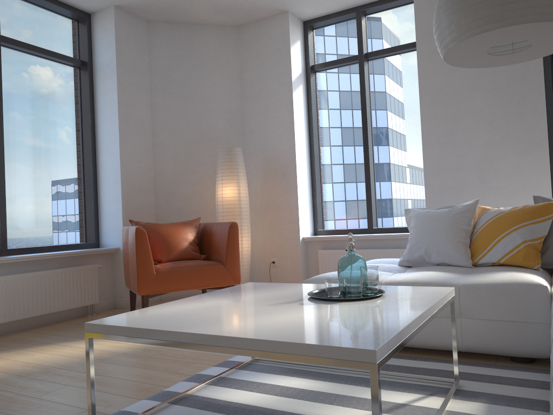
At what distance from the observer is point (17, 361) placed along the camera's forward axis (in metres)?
2.93

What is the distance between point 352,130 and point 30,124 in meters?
3.20

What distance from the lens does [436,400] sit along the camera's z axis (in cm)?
196

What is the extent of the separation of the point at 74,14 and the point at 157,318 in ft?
13.6

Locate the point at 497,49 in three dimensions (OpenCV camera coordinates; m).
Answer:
(1.07, -0.76, 2.32)

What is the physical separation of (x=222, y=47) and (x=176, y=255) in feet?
8.32

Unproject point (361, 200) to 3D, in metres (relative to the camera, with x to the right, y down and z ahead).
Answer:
(0.92, -0.08, 5.15)

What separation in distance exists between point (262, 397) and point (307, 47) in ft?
13.8

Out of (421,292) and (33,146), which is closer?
(421,292)

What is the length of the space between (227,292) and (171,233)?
2017 mm

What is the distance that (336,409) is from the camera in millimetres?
1919

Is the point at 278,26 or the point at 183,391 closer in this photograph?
the point at 183,391

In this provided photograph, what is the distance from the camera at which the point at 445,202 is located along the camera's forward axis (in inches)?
168

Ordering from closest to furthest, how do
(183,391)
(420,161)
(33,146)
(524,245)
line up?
(183,391), (524,245), (33,146), (420,161)

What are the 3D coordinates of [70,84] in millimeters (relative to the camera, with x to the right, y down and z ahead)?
(-2069, -1234, 4809)

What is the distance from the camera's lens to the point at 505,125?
4033mm

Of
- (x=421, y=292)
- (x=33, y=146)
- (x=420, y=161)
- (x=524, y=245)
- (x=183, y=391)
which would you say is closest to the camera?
(x=421, y=292)

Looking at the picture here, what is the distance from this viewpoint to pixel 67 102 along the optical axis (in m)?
4.76

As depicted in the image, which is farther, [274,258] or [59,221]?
[274,258]

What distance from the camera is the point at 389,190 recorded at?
16.4ft

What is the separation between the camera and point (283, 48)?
16.8ft

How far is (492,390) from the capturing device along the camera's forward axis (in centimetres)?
204

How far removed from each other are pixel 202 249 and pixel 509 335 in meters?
2.82
